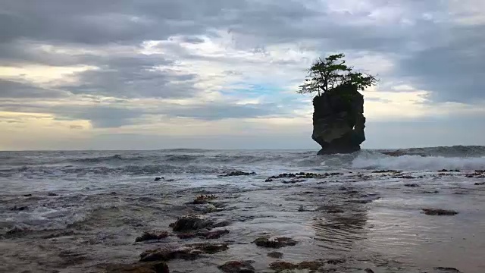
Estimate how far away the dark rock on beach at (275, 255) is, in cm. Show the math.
Opposite edges: (267, 254), (282, 255)
Physical span ≈ 22.1 cm
Span in pixels = √((282 - 267)² + (255 - 254)²) = 15 px
Focal length ≈ 390 px
Distance from the camera = focal length × physical span / span in pixels = 390 × 22.1 / 15 = 574.6 cm
